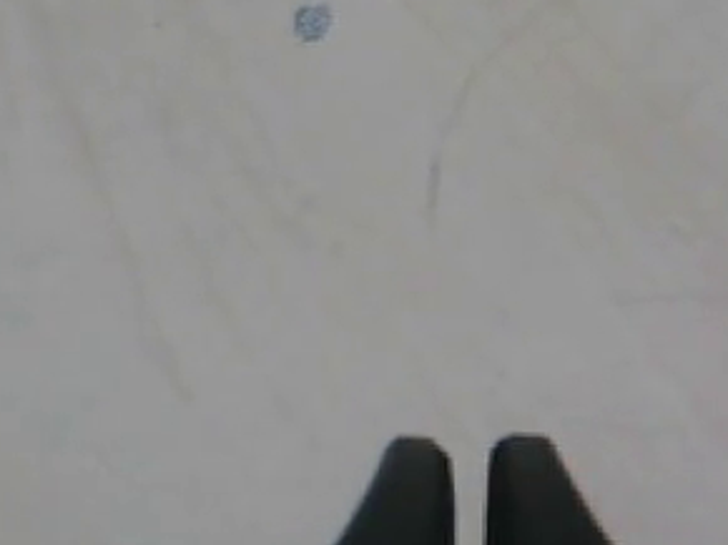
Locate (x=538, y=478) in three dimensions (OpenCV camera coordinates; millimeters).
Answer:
(15, 18, 106)

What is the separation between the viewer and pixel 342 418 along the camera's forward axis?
0.17 metres

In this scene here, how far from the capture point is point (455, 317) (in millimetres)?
157

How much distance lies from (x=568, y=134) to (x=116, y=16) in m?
0.06

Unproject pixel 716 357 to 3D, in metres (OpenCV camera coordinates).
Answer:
(0.044, 0.011, 0.153)

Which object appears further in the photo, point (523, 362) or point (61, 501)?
point (61, 501)

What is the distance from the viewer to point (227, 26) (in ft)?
0.49

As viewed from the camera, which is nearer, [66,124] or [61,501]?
[66,124]

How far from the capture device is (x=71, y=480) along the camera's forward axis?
17.8cm

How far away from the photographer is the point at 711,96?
140mm

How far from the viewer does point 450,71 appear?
14.5 cm

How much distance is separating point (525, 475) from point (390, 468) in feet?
0.04

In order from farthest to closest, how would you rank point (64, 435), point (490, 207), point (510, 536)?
1. point (64, 435)
2. point (490, 207)
3. point (510, 536)

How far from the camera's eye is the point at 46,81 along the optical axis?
0.16m

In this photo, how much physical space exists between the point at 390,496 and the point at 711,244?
0.206 feet

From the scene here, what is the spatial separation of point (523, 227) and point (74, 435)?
0.227 feet

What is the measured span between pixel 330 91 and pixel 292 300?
0.03 m

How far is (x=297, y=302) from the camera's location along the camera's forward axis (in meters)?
0.16

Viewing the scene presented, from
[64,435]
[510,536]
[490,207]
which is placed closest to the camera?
[510,536]

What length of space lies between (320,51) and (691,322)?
57mm

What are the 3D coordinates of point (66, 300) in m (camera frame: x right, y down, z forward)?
(-0.039, 0.003, 0.167)

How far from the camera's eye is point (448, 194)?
0.496 ft
